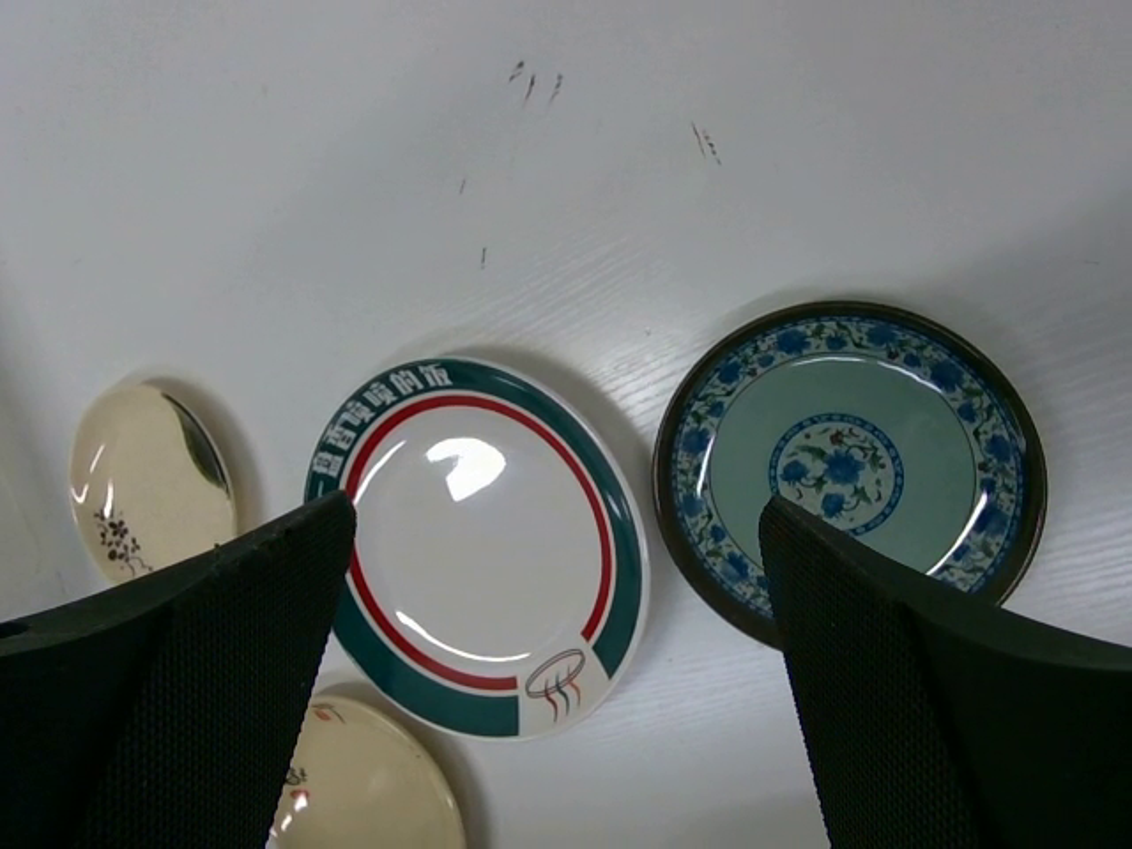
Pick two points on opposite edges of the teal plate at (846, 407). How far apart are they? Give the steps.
Actual size ≈ 14.9 cm
Opposite edges: (657, 500), (1033, 427)
Apparent size = sqrt((1033 - 657)^2 + (500 - 427)^2) = 383 px
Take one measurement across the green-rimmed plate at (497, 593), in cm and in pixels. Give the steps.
Actual size ≈ 19.5 cm
Opposite edges: (442, 360), (521, 737)
Apparent size = sqrt((521 - 442)^2 + (737 - 360)^2) = 385 px
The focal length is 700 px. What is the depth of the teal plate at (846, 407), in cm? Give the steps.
Depth = focal length * actual size / apparent size = 700 * 14.9 / 383 = 27.2 cm
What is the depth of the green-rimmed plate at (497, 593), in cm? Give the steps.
Depth = focal length * actual size / apparent size = 700 * 19.5 / 385 = 35.5 cm
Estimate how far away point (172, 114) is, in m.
0.40
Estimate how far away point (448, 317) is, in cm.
35.5
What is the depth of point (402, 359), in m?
0.37
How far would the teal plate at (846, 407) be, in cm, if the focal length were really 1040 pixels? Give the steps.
Depth = focal length * actual size / apparent size = 1040 * 14.9 / 383 = 40.5 cm
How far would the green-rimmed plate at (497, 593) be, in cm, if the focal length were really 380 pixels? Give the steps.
Depth = focal length * actual size / apparent size = 380 * 19.5 / 385 = 19.2 cm
